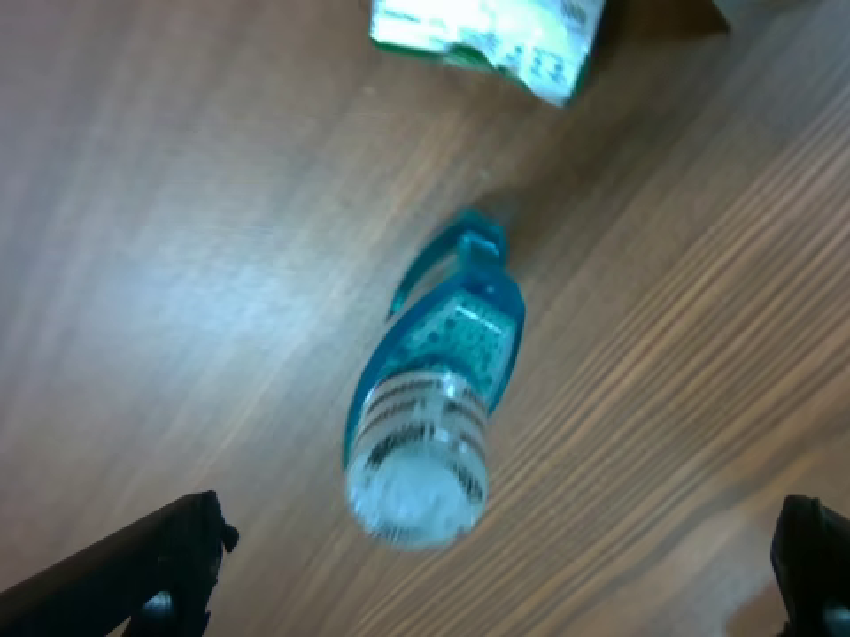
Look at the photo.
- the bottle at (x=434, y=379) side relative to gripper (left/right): left
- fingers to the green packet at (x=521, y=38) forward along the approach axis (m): 0.18
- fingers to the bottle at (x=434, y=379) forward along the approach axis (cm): 5
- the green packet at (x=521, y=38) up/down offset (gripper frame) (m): 0.07 up
